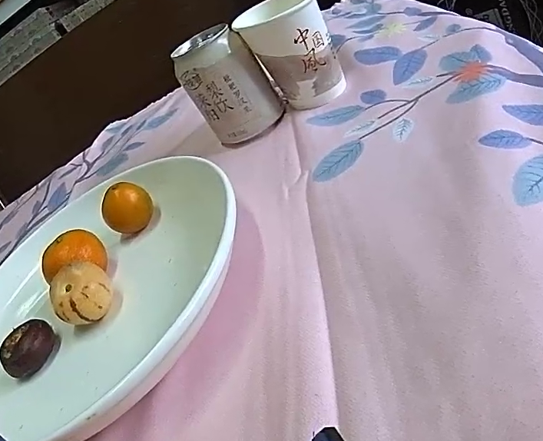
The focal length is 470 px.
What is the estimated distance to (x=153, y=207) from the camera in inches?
13.56

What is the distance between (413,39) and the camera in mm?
376

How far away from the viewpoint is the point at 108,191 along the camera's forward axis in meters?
0.331

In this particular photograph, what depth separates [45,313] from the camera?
0.323 m

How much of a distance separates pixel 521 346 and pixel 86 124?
117.2 centimetres

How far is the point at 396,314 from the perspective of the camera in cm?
19.0

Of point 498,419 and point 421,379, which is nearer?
point 498,419

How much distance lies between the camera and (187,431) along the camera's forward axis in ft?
0.634

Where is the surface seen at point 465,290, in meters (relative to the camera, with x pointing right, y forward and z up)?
(0.079, 0.178, -0.024)

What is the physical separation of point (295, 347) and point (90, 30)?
108.6cm

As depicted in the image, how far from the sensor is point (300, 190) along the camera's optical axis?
0.299 metres

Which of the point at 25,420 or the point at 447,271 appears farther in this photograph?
the point at 25,420

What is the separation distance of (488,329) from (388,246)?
71 mm

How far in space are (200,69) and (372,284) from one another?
0.749 feet

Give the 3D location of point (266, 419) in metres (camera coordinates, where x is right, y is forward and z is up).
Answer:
(0.000, 0.181, -0.080)

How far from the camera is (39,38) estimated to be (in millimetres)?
1075

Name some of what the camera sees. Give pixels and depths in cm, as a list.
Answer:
- dark fruit (28,349): 25.8 cm
- drink can (228,87): 36.4 cm
- tan fruit (82,293): 26.1 cm
- paper cup (293,45): 34.3 cm
- white plate (197,218): 30.9 cm
